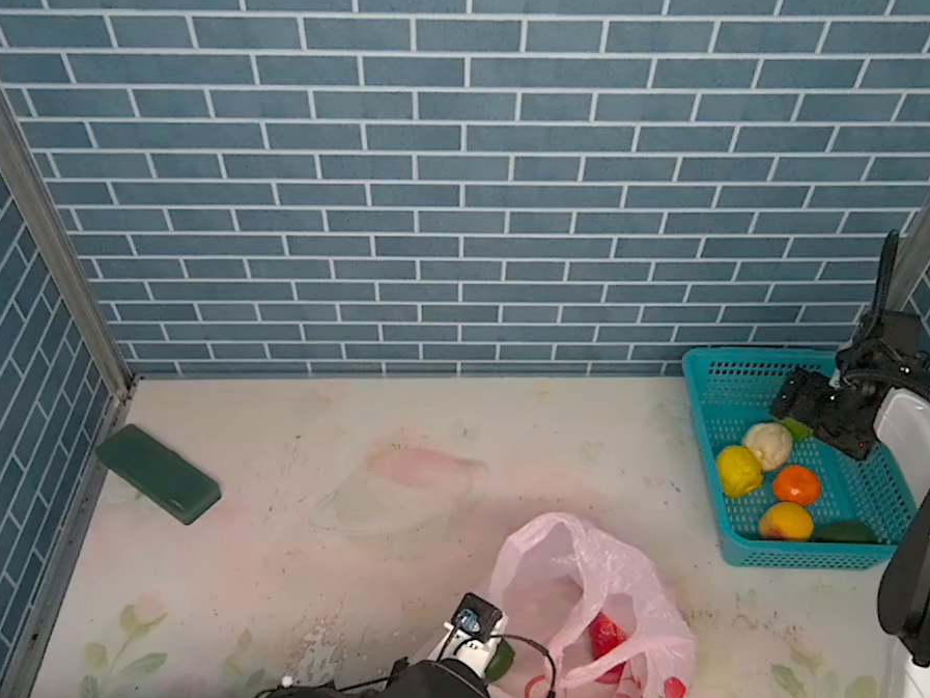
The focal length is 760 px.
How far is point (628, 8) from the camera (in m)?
0.84
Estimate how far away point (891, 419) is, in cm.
73.5
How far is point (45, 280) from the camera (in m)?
1.08
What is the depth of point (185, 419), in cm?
119.2
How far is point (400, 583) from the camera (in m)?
1.01
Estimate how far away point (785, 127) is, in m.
0.96
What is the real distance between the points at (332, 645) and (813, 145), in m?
0.88
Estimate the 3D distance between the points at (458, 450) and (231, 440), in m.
0.34
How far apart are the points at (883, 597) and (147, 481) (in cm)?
92.2
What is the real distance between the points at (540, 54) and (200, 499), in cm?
71.9
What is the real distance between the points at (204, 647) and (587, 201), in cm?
76.2
